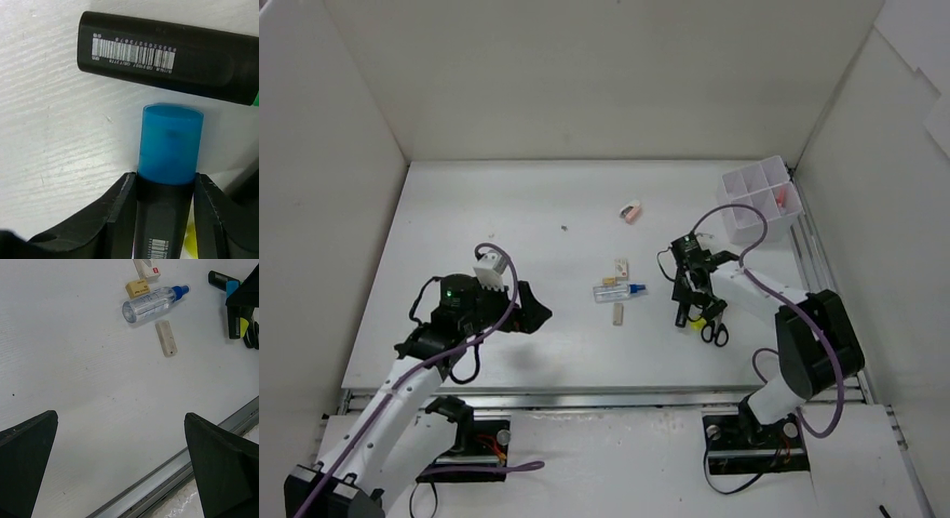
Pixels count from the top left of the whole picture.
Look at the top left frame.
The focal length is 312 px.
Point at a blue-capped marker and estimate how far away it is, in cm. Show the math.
Location: (169, 141)
Edge pixels: (137, 192), (190, 198)
Apparent span = sqrt((190 - 137)**2 + (198 - 192)**2) = 53 px
Real span ~ 2.0 cm
Depth = focal length * real span / apparent span = 312 * 2.0 / 53 = 11.8 cm
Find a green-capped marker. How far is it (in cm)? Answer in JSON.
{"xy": [183, 56], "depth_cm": 11.7}
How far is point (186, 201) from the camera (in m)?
0.104
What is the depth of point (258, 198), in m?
0.144
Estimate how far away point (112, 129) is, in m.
0.146
